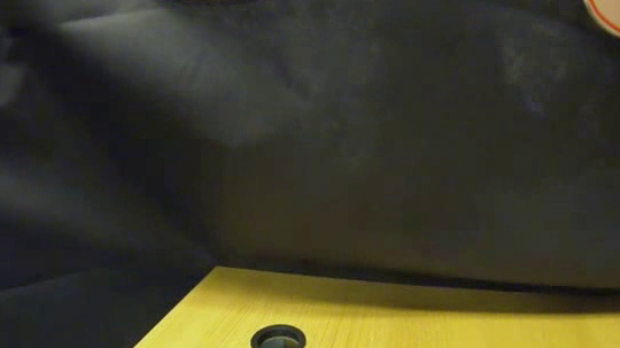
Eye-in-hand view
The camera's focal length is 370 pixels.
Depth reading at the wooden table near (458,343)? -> About 288mm.
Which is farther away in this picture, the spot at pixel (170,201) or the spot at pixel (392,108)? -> I'd go with the spot at pixel (170,201).
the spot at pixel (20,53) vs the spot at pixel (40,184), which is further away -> Looks like the spot at pixel (40,184).
